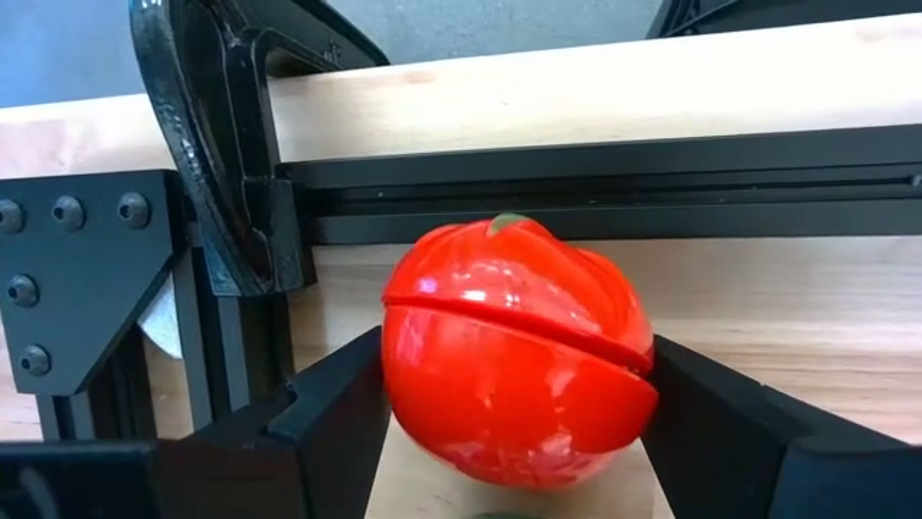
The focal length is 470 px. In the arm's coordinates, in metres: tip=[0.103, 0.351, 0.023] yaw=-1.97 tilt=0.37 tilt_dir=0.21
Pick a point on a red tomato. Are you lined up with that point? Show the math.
Red tomato: pixel (515, 351)
Where the gripper would land: (507, 345)
Gap right in the image ≈ 0.006 m
Gap up in the image ≈ 0.007 m
Image right, in the arm's axes = (cos(yaw), sin(yaw)) = (cos(-1.97), sin(-1.97)) = (-0.389, -0.921)
Image up, in the arm's axes = (-sin(yaw), cos(yaw)) = (0.921, -0.389)
Move = gap right × image right + gap up × image up = 0.006 × (-0.389, -0.921) + 0.007 × (0.921, -0.389) = (0.004, -0.008) m
New position = tip + move = (0.103, 0.351) + (0.004, -0.008) = (0.107, 0.343) m
Distance to move = √(0.004² + (-0.008)²) = 0.009 m
Lined up (within 0.02 m)? 0.009 < 0.02, so yes
